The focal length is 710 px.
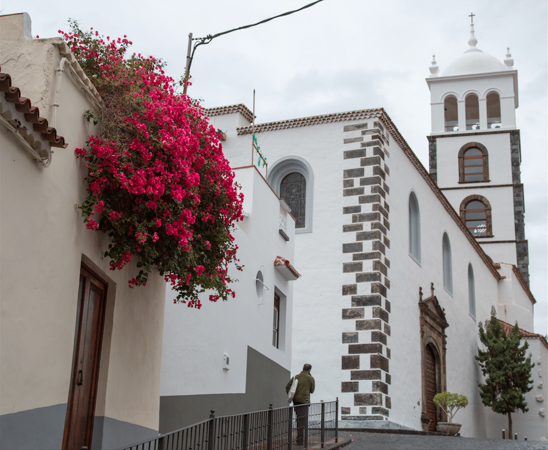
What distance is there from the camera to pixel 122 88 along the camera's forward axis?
726 centimetres

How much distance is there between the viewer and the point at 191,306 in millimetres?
8688

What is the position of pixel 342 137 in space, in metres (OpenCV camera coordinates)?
(1.68, -2.15, 17.48)

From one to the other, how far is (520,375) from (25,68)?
20.2 m

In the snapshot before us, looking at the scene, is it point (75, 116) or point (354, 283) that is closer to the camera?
point (75, 116)

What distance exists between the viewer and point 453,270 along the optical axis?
2278 centimetres

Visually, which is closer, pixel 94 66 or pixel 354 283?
pixel 94 66

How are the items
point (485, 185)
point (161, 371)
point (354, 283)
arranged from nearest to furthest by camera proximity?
point (161, 371) < point (354, 283) < point (485, 185)

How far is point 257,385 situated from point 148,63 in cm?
598

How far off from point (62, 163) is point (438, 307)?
50.5 ft

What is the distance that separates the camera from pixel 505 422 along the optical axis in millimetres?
25234

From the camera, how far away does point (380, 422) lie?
48.5 feet

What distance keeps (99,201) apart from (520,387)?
19541mm

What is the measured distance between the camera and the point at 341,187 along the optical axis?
1708cm

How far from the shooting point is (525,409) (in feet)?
75.2

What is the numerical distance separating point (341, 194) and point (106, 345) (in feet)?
34.5

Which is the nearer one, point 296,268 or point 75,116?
point 75,116

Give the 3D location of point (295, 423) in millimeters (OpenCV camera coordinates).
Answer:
(319, 2931, 10484)

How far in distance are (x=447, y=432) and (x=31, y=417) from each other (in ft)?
45.0

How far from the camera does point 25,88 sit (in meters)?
6.08

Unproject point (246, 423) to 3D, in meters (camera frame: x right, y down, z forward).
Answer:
(-0.32, 2.33, 8.33)

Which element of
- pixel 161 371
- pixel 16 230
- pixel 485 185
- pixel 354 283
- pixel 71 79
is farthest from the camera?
pixel 485 185

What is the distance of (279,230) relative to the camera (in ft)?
43.7
